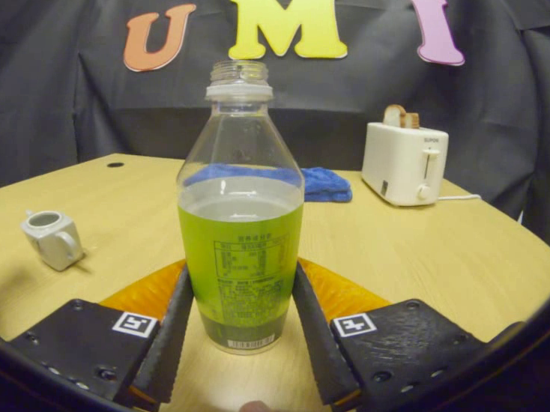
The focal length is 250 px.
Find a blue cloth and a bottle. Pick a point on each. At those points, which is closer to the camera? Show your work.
Blue cloth: pixel (326, 186), depth ≈ 43.6 cm
Bottle: pixel (240, 174), depth ≈ 9.8 cm
Comparison: 9.8 < 43.6
Closer: bottle
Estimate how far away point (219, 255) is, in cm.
9.9
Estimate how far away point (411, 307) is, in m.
0.065
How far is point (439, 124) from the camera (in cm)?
49.7
